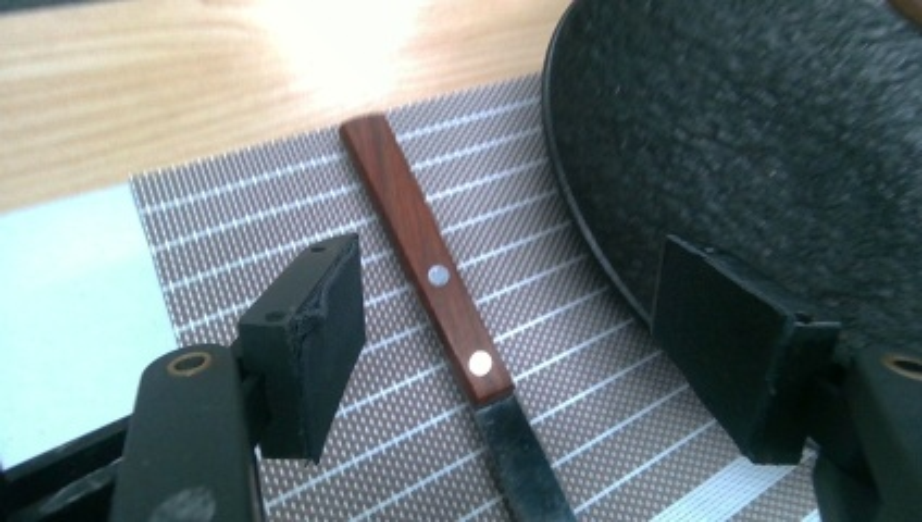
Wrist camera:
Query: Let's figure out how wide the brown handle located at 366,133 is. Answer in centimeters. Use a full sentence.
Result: Width-wise, the brown handle located at 366,133 comes in at 1.4 centimeters.
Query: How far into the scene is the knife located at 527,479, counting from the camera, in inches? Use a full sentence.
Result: Along the camera's viewing axis, the knife located at 527,479 is 4.8 inches out.
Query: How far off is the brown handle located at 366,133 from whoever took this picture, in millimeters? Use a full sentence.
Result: Along the camera's viewing axis, the brown handle located at 366,133 is 151 millimeters out.
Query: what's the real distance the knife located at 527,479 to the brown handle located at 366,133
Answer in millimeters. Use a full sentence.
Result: The Euclidean distance from the knife located at 527,479 to the brown handle located at 366,133 measures 112 millimeters.
